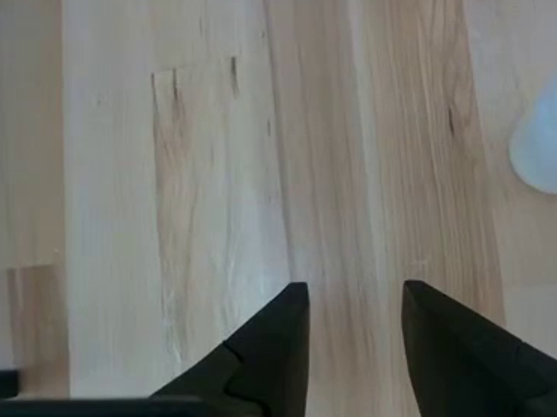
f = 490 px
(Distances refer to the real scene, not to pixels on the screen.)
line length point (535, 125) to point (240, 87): 11.3 cm
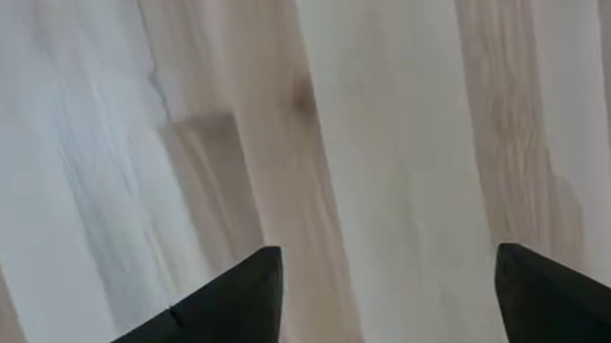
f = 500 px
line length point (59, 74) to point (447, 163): 20.9 cm
